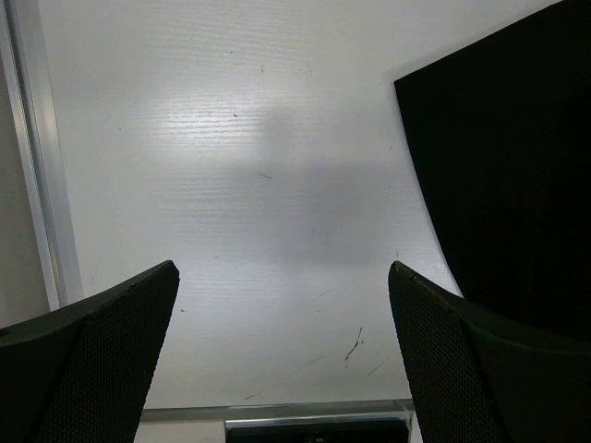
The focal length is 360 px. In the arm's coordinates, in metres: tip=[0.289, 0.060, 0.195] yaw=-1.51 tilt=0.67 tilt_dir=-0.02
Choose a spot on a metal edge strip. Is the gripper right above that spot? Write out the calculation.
Metal edge strip: at (21, 32)
Where the gripper would land: (277, 200)
Gap right in the image ≈ -0.202 m
Gap up in the image ≈ 0.136 m
Image right, in the arm's axes = (cos(yaw), sin(yaw)) = (cos(-1.51), sin(-1.51)) = (0.061, -0.998)
Image up, in the arm's axes = (-sin(yaw), cos(yaw)) = (0.998, 0.061)
Move = gap right * image right + gap up * image up = -0.202 * (0.061, -0.998) + 0.136 * (0.998, 0.061) = (0.123, 0.210) m
Target = tip + move = (0.289, 0.060) + (0.123, 0.210) = (0.412, 0.270) m
Distance to move = sqrt(0.123^2 + 0.210^2) = 0.243 m
Lined up (within 0.02 m)? 0.243 >= 0.02, so no
